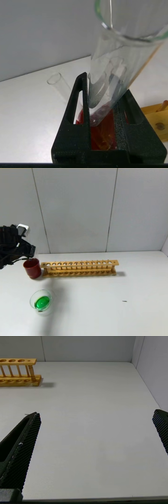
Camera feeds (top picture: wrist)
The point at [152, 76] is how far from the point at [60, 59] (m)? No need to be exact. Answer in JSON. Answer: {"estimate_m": 0.22}
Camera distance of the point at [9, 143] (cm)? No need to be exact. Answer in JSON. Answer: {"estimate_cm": 34}
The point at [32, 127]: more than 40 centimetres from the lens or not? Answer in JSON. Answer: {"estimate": false}
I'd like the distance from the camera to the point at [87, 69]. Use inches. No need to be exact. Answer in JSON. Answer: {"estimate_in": 14}
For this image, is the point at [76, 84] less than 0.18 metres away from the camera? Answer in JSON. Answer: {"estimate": true}
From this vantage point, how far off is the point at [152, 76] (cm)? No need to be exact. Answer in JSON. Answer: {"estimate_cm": 31}
